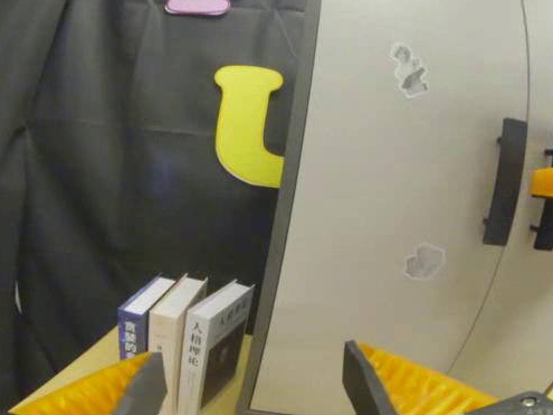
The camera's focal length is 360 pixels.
> Which is the closer of the two, the spot at (378, 116) or the spot at (79, 79)?
Should be the spot at (378, 116).
> For this image, determine the depth of the spot at (457, 204). I need it in centimetres.
I'd say 36.6 cm.
> When you look at this picture and think about how far things are from the camera, which would you say is nearer, the spot at (174, 19) or the spot at (410, 6)?
That would be the spot at (410, 6).
> Roughly how far is the spot at (326, 250) from the spot at (79, 79) in the actual scene? I need it in centimetres.
That's roughly 83.0 cm.
> How far is it from the spot at (410, 6) over to the spot at (325, 370)? I need it in centimetres.
Roughly 51.2 cm in a straight line.
> Depth of the spot at (325, 370) from the viewer? I need it in centimetres.
Approximately 41.8 cm.
> Please verify whether the lens is less than 48 cm from the spot at (326, 250). Reply YES or NO.
YES
